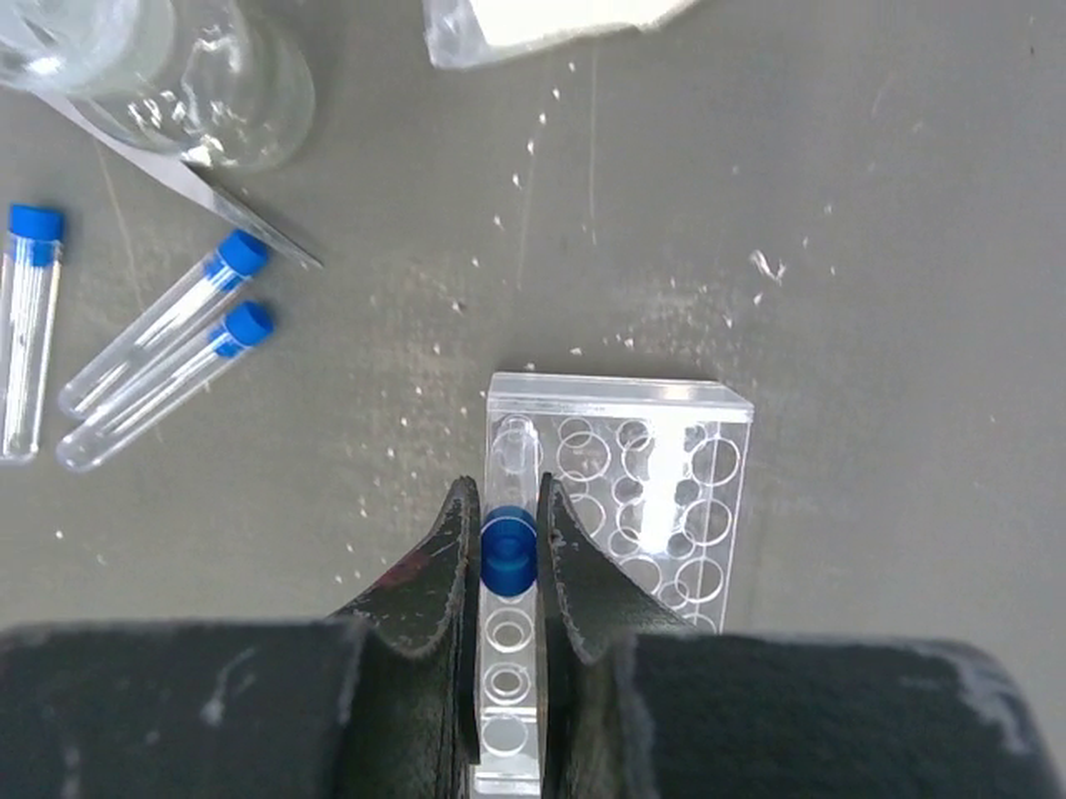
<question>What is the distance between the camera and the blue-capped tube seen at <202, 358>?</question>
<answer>It's roughly 8.4 inches from the lens.</answer>
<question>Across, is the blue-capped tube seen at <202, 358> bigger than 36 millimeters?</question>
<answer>No</answer>
